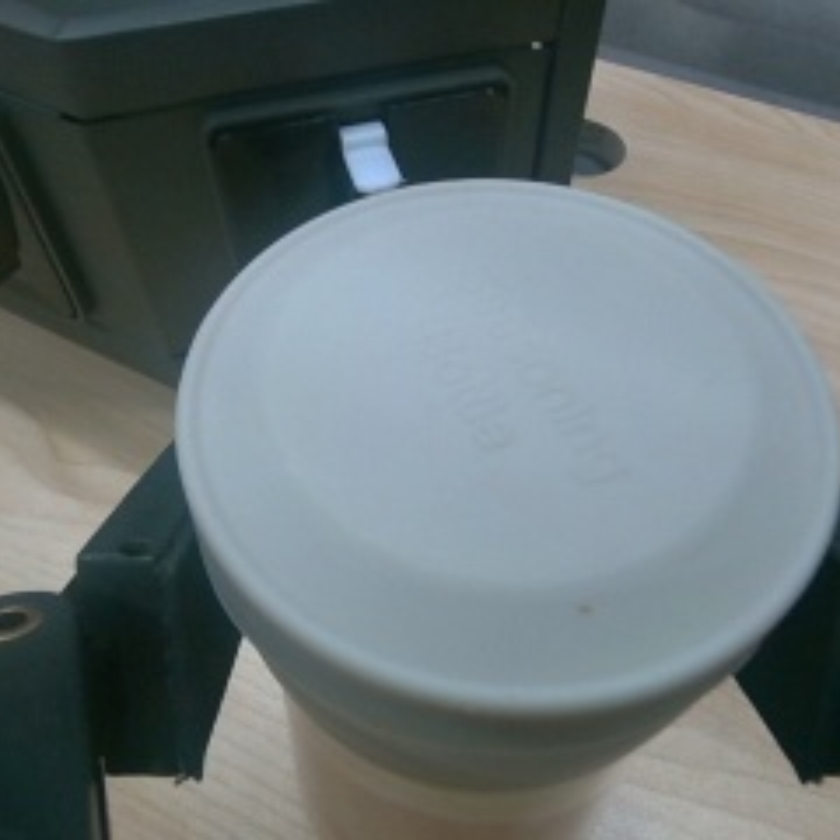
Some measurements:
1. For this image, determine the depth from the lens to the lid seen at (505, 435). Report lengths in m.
0.065 metres
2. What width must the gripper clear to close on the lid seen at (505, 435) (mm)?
56 millimetres
